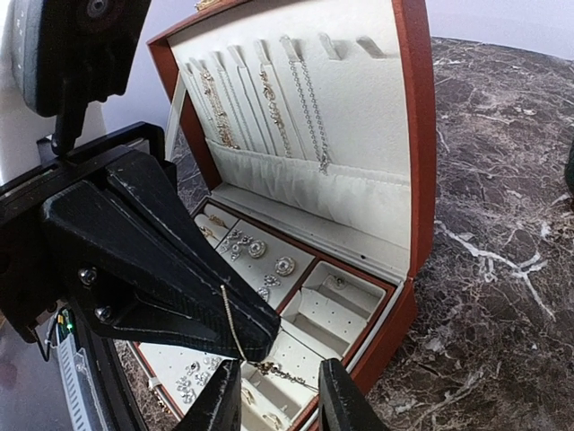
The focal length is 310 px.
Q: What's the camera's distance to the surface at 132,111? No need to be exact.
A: 64 centimetres
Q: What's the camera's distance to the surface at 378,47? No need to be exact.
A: 12 centimetres
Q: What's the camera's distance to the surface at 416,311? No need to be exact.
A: 20 centimetres
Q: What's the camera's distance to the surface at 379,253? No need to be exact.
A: 19 centimetres
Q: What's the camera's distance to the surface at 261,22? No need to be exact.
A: 16 centimetres
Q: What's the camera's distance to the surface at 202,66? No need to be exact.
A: 22 centimetres
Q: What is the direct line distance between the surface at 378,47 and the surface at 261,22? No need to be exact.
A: 8 centimetres
